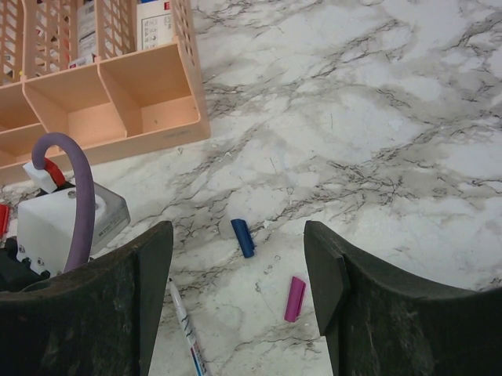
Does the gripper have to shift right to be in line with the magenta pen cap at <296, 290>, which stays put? Yes
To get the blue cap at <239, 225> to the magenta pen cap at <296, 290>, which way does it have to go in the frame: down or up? down
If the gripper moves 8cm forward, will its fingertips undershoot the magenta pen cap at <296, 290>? No
